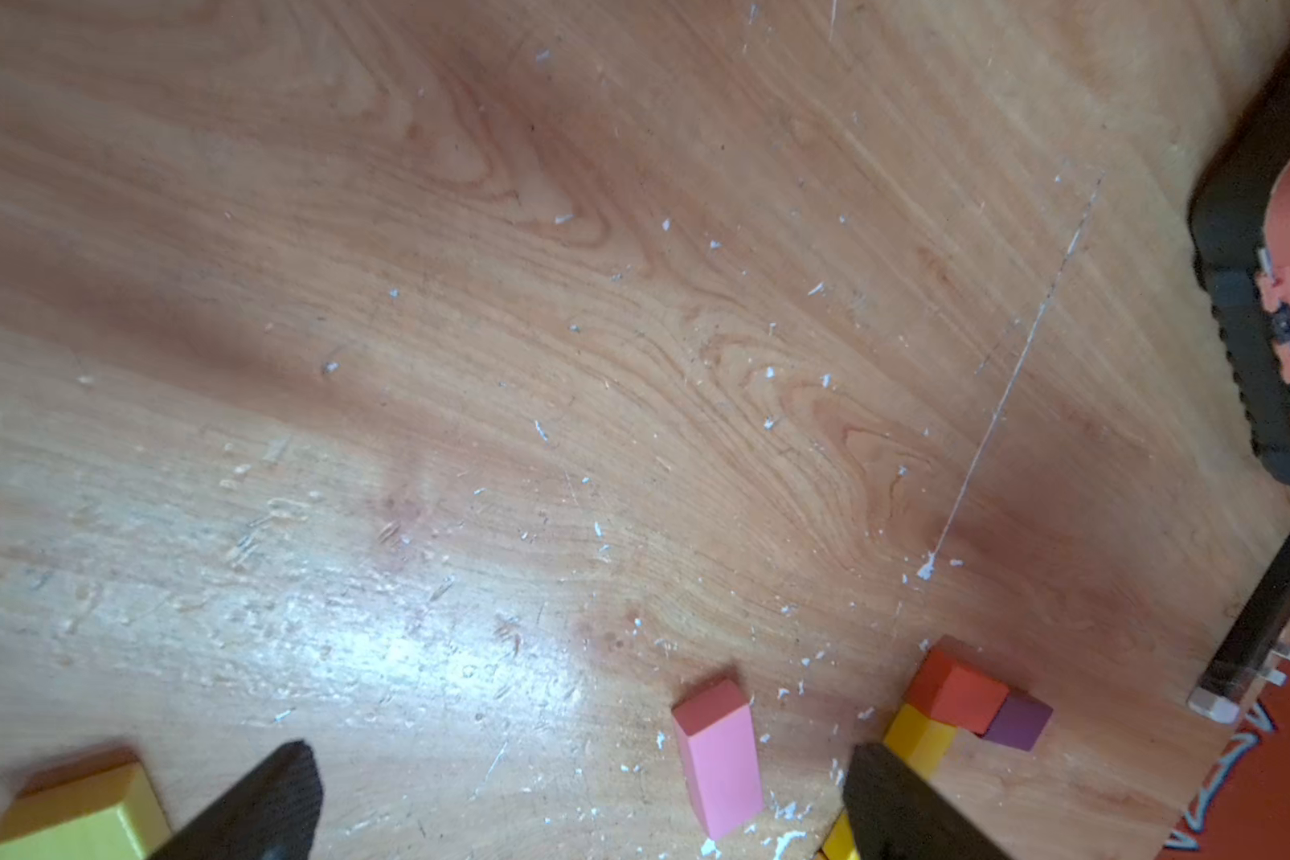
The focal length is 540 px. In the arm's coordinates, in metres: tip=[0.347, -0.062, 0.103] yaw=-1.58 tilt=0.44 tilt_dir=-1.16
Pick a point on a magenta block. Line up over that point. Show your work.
Magenta block: pixel (718, 744)
Going straight down, the gripper lands at: (472, 557)
Error right in the picture ≈ 0.090 m
Error up in the picture ≈ -0.086 m
Picture right, in the arm's axes = (cos(yaw), sin(yaw)) = (cos(-1.58), sin(-1.58)) = (-0.009, -1.000)
Picture up, in the arm's axes = (-sin(yaw), cos(yaw)) = (1.000, -0.009)
Move = error right × picture right + error up × picture up = 0.090 × (-0.009, -1.000) + (-0.086) × (1.000, -0.009) = (-0.087, -0.089) m
New position = tip + move = (0.347, -0.062) + (-0.087, -0.089) = (0.260, -0.151) m
Distance to move = √((-0.087)² + (-0.089)²) = 0.124 m
Lined up before moving (within 0.02 m)? 0.124 ≥ 0.02, so no
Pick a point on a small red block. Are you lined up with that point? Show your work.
Small red block: pixel (953, 690)
Going straight down, the gripper lands at: (472, 557)
Error right in the picture ≈ 0.232 m
Error up in the picture ≈ -0.106 m
Picture right, in the arm's axes = (cos(yaw), sin(yaw)) = (cos(-1.58), sin(-1.58)) = (-0.009, -1.000)
Picture up, in the arm's axes = (-sin(yaw), cos(yaw)) = (1.000, -0.009)
Move = error right × picture right + error up × picture up = 0.232 × (-0.009, -1.000) + (-0.106) × (1.000, -0.009) = (-0.108, -0.231) m
New position = tip + move = (0.347, -0.062) + (-0.108, -0.231) = (0.239, -0.293) m
Distance to move = √((-0.108)² + (-0.231)²) = 0.255 m
Lined up (within 0.02 m)? 0.255 ≥ 0.02, so no
